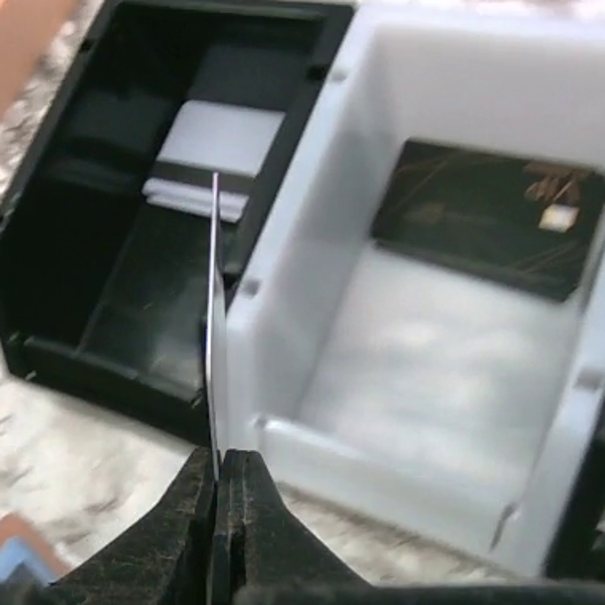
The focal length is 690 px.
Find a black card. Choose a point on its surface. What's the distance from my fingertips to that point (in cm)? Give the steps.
Where the fingertips would meet: pixel (225, 463), depth ≈ 14.9 cm
Black card: pixel (489, 214), depth ≈ 29.6 cm
Forward = object depth - fingertip depth = 29.6 - 14.9 = 14.7 cm
Right of the fingertips ≈ 10.6 cm
Down from the fingertips ≈ -8.8 cm
Distance = √(forward² + right² + down²) = √(14.7² + 10.6² + (-8.8)²) = 20.1 cm
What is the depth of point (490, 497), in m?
0.230
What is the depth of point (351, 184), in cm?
28.2
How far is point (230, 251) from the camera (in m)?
0.250
